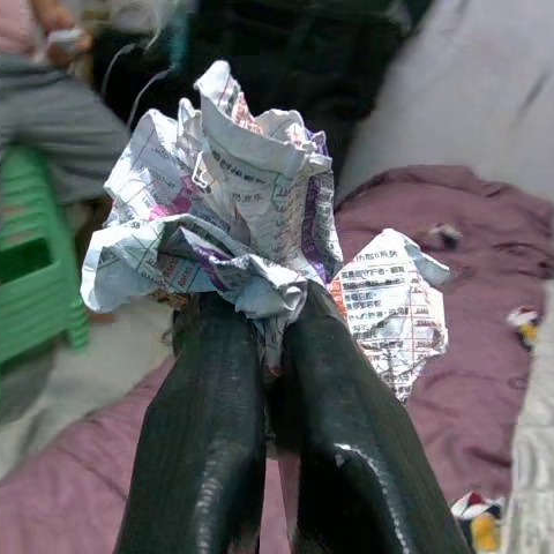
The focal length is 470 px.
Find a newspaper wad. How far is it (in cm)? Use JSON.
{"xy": [221, 191], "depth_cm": 8.4}
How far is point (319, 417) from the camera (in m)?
0.060
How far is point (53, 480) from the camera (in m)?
0.453
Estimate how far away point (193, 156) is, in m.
0.089
